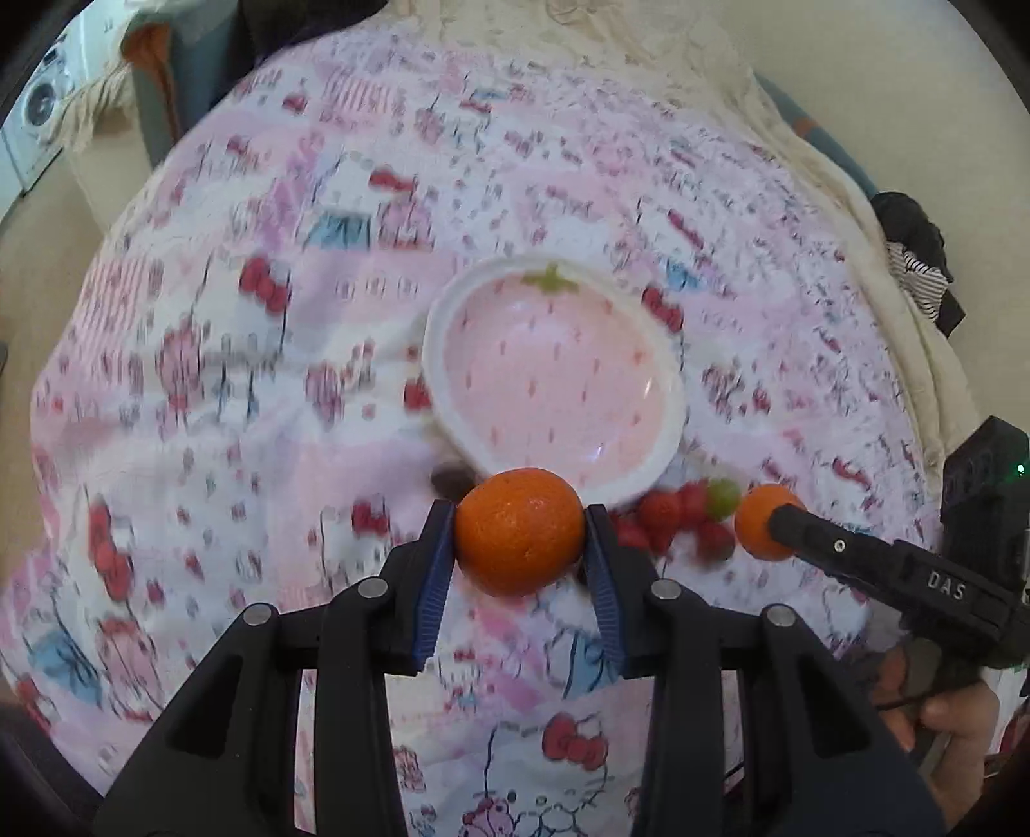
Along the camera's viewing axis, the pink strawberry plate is 297 millimetres out.
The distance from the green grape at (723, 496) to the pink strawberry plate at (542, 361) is 174 millimetres.
